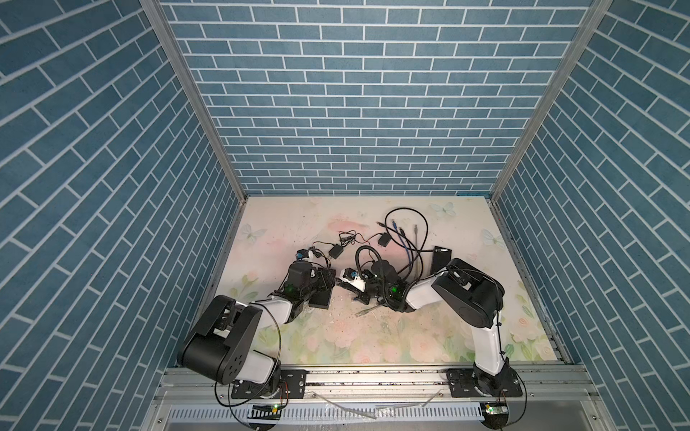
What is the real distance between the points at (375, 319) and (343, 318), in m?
0.106
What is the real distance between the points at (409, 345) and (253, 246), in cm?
68.9
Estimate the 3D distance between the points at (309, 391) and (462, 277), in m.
0.532
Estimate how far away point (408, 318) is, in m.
0.876
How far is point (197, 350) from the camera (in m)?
0.439
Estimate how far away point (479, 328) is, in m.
0.535
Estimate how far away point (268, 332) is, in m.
0.851
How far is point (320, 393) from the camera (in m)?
0.741
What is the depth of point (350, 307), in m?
0.900
